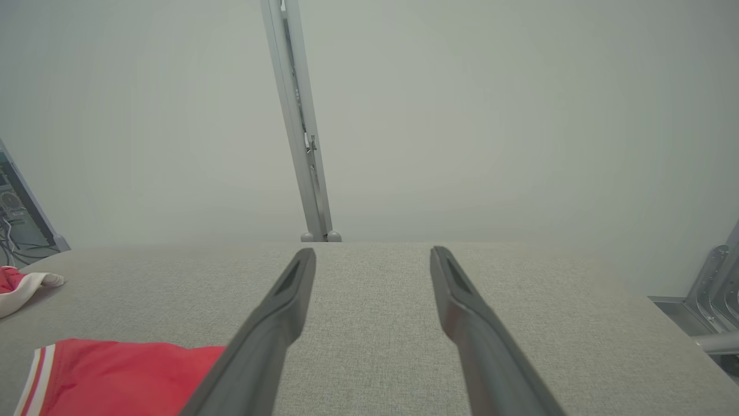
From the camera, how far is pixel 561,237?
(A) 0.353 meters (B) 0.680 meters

B

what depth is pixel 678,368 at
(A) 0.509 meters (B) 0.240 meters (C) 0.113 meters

B

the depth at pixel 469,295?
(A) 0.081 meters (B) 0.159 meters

A

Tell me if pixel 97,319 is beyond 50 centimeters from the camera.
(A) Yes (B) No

B

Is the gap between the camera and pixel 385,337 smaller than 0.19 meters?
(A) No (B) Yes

A

